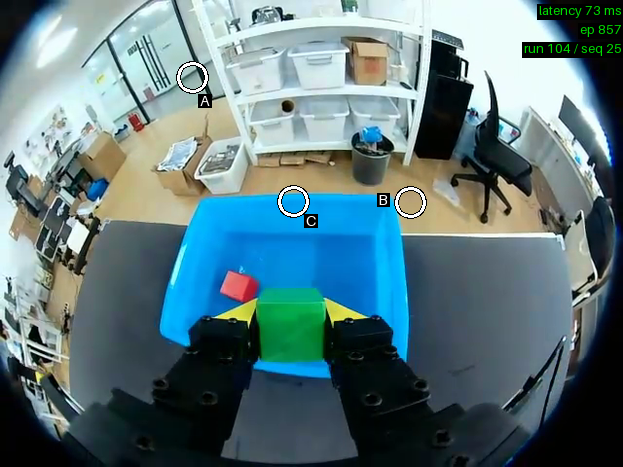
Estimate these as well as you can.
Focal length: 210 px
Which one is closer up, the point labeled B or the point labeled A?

the point labeled B

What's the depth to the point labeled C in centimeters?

21.0cm

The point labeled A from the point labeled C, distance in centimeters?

342.7cm

